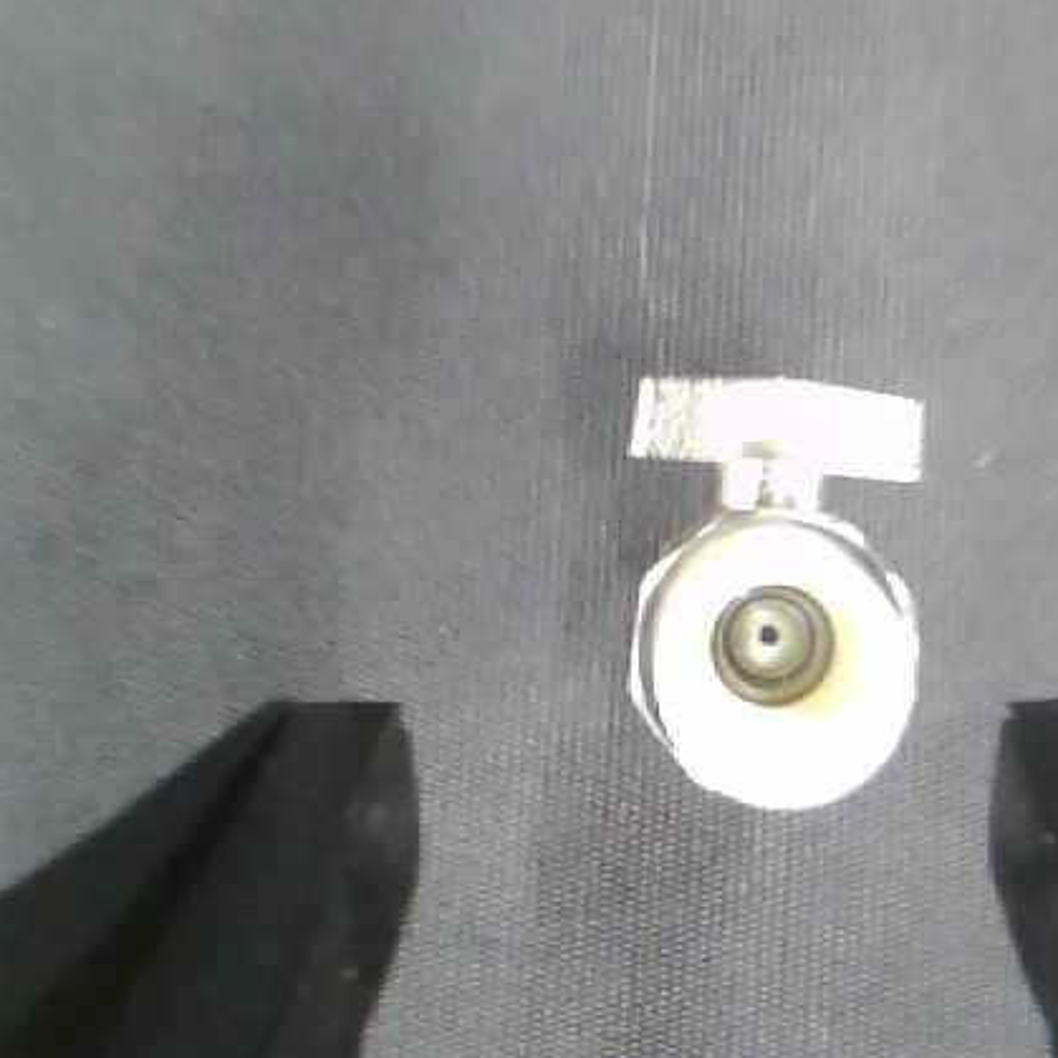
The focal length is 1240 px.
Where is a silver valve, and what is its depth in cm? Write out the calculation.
Location: (773, 670)
Edges: (640, 593), (908, 595)
Apparent size = √((908 - 640)² + (595 - 593)²) = 268 px
Physical size ≈ 4.0 cm
Distance = focal length · physical size / apparent size = 1240 · 4.0 / 268 = 18.5 cm
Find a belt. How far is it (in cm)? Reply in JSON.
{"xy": [220, 253], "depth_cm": 26.8}
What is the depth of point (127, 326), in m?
0.27
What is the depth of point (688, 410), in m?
0.22
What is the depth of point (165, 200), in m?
0.27
